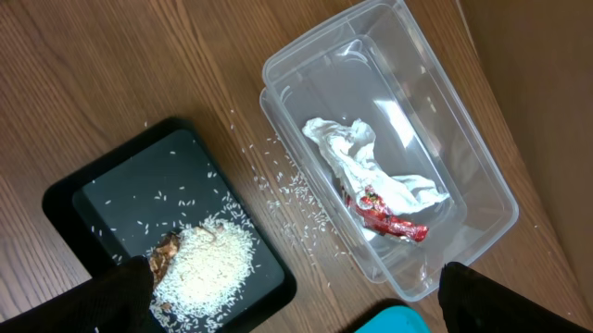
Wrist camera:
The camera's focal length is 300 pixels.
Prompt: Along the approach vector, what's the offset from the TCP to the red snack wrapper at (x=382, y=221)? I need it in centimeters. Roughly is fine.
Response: 26 cm

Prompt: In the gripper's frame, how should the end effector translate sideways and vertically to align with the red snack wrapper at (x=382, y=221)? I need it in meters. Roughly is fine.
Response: right: 0.11 m and down: 0.17 m

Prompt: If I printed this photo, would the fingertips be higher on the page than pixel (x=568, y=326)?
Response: yep

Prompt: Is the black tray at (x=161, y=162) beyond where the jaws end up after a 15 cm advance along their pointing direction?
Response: yep

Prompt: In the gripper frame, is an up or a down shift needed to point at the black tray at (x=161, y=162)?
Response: down

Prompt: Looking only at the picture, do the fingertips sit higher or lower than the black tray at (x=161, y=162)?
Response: lower

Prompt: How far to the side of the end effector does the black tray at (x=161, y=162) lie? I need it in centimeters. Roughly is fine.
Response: left: 17 cm

